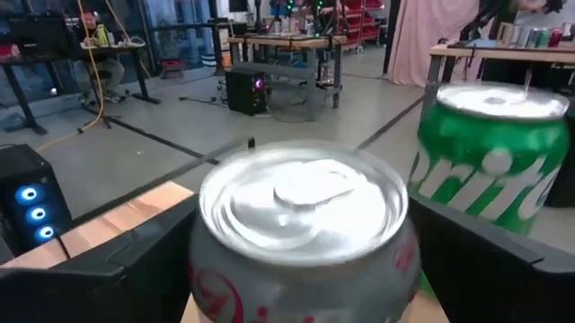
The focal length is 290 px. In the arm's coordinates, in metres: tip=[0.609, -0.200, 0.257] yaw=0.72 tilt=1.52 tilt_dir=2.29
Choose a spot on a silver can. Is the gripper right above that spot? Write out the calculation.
Silver can: pixel (301, 223)
Where the gripper would land: (313, 207)
Error right in the image: about -0.005 m
Error up in the image: about -0.030 m
Image right, in the arm's axes = (cos(yaw), sin(yaw)) = (cos(0.72), sin(0.72)) = (0.752, 0.659)
Image up, in the arm's axes = (-sin(yaw), cos(yaw)) = (-0.659, 0.752)
Move = error right * image right + error up * image up = -0.005 * (0.752, 0.659) + (-0.030) * (-0.659, 0.752) = (0.016, -0.026) m
Goal = tip + move = (0.609, -0.200) + (0.016, -0.026) = (0.625, -0.226) m
Distance to move = sqrt(0.016^2 + (-0.026)^2) = 0.031 m
Lined up (within 0.02 m)? 0.031 >= 0.02, so no
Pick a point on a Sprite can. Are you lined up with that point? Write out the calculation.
Sprite can: pixel (490, 161)
Where the gripper would land: (313, 207)
Error right in the image: about 0.081 m
Error up in the image: about 0.025 m
Image right, in the arm's axes = (cos(yaw), sin(yaw)) = (cos(0.72), sin(0.72)) = (0.752, 0.659)
Image up, in the arm's axes = (-sin(yaw), cos(yaw)) = (-0.659, 0.752)
Move = error right * image right + error up * image up = 0.081 * (0.752, 0.659) + 0.025 * (-0.659, 0.752) = (0.044, 0.072) m
Goal = tip + move = (0.609, -0.200) + (0.044, 0.072) = (0.653, -0.128) m
Distance to move = sqrt(0.044^2 + 0.072^2) = 0.084 m
Lined up (within 0.02 m)? 0.084 >= 0.02, so no
